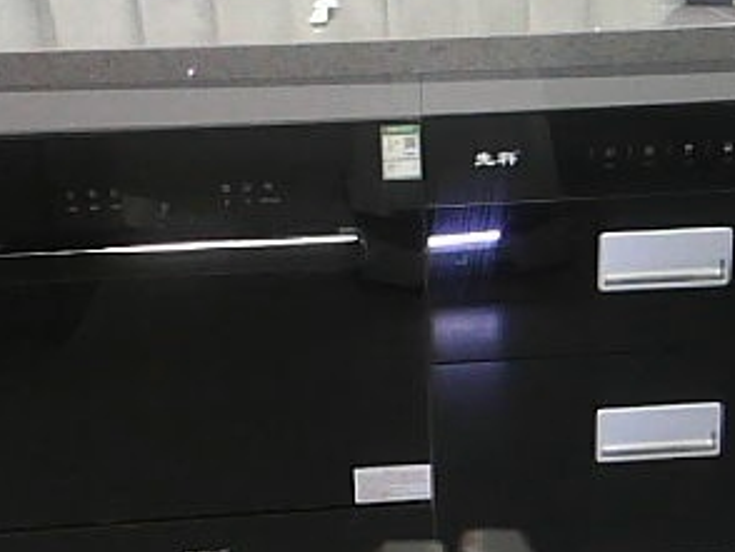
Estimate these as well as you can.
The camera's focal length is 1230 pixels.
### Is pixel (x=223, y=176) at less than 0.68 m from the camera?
no

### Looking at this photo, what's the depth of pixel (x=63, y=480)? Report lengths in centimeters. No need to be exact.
157 cm

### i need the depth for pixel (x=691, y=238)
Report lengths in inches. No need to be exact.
59 in

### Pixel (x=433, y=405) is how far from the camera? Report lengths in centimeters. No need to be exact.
156 cm

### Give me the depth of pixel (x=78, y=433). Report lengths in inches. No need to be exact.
61 in

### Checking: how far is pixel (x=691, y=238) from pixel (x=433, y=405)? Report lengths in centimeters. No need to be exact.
38 cm

